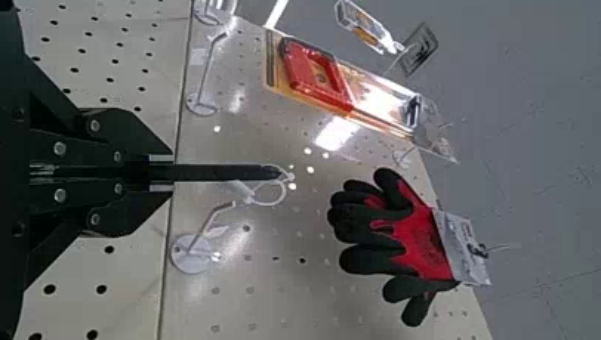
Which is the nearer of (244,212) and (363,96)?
(244,212)

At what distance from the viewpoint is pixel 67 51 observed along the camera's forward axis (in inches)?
12.23

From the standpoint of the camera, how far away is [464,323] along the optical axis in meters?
0.390

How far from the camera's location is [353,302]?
0.322 metres

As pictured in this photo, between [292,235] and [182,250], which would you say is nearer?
[182,250]

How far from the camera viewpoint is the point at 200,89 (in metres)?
0.338

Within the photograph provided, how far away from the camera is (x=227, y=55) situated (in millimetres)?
438

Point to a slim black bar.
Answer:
(210,173)

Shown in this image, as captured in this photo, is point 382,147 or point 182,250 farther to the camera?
point 382,147

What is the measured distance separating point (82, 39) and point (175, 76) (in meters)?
0.093

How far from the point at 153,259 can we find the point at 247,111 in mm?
213

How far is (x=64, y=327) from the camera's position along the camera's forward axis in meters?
0.199

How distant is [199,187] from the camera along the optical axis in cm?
30.5

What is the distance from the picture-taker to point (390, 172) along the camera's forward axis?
302 mm

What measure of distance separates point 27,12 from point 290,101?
0.294 meters

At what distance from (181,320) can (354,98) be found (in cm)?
27.7

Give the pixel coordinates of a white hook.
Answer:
[247,192]

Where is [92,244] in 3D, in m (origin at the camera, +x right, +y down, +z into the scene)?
(-0.151, 0.055, 0.232)

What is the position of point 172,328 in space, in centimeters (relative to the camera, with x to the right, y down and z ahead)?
(-9.2, 11.5, 22.9)
